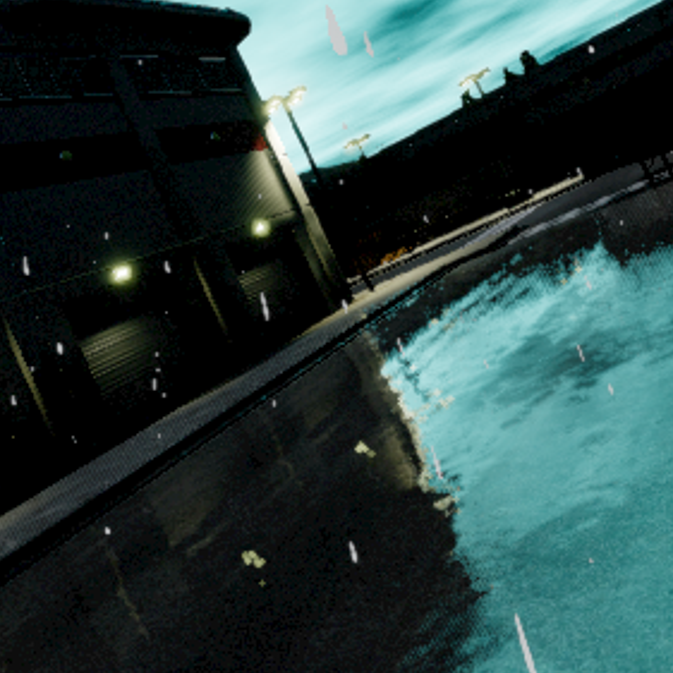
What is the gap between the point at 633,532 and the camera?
5.18 metres

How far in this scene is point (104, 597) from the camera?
9.54 m

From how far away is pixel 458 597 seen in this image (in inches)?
216

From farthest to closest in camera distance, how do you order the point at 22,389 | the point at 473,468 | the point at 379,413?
the point at 22,389, the point at 379,413, the point at 473,468

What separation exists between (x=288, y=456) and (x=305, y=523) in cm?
354

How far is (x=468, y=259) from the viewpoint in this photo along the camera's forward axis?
31183 millimetres

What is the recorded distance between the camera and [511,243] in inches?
1188

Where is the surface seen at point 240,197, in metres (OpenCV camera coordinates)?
(-3.89, -5.87, 30.96)

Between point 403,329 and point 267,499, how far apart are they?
1044 centimetres

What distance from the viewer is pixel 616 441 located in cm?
669

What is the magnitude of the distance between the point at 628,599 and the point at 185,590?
5114 mm

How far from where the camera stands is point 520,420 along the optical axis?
8458mm

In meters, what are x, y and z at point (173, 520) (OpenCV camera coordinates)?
(-2.32, 2.53, 11.60)

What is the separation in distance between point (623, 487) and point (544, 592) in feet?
4.11

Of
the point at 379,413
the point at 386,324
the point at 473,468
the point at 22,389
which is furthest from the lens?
the point at 386,324

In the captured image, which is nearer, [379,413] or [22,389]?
[379,413]

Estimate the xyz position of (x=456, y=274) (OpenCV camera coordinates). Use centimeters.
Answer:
(446, -248, 2818)

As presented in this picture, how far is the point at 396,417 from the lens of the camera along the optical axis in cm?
1122

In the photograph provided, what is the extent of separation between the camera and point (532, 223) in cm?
3469

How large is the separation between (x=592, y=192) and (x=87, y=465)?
26534 millimetres

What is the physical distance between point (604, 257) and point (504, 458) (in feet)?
32.7

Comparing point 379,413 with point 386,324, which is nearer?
point 379,413
